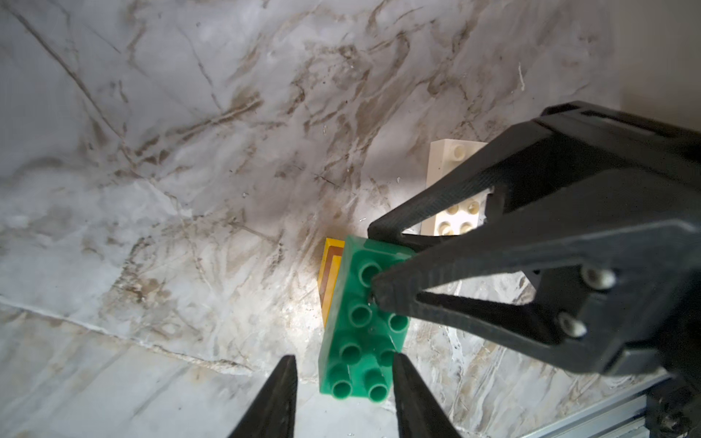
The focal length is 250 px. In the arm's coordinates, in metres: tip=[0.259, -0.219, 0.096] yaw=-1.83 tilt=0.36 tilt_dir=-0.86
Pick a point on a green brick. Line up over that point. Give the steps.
Green brick: at (364, 322)
Going straight down, the gripper lands at: (344, 359)
Offset right in the image ≈ 0.007 m
Offset up in the image ≈ 0.015 m
Image right, in the arm's axes = (cos(yaw), sin(yaw)) = (cos(-1.83), sin(-1.83)) = (-0.256, -0.967)
Image up, in the arm's axes = (-sin(yaw), cos(yaw)) = (0.967, -0.256)
Move = offset right * image right + offset up * image up = 0.007 * (-0.256, -0.967) + 0.015 * (0.967, -0.256) = (0.013, -0.011) m
Goal = tip + move = (0.259, -0.219) + (0.013, -0.011) = (0.272, -0.230) m
Distance to move = sqrt(0.013^2 + (-0.011)^2) = 0.017 m
Lined up to begin with (within 0.02 m)? 0.017 < 0.02, so yes
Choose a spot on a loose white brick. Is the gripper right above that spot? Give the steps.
Loose white brick: at (440, 162)
Going straight down, the gripper lands at: (344, 359)
Offset right in the image ≈ 0.076 m
Offset up in the image ≈ 0.077 m
Image right, in the arm's axes = (cos(yaw), sin(yaw)) = (cos(-1.83), sin(-1.83)) = (-0.256, -0.967)
Image up, in the arm's axes = (-sin(yaw), cos(yaw)) = (0.967, -0.256)
Move = offset right * image right + offset up * image up = 0.076 * (-0.256, -0.967) + 0.077 * (0.967, -0.256) = (0.055, -0.093) m
Goal = tip + move = (0.259, -0.219) + (0.055, -0.093) = (0.314, -0.312) m
Distance to move = sqrt(0.055^2 + (-0.093)^2) = 0.108 m
Lined up (within 0.02 m)? 0.108 >= 0.02, so no
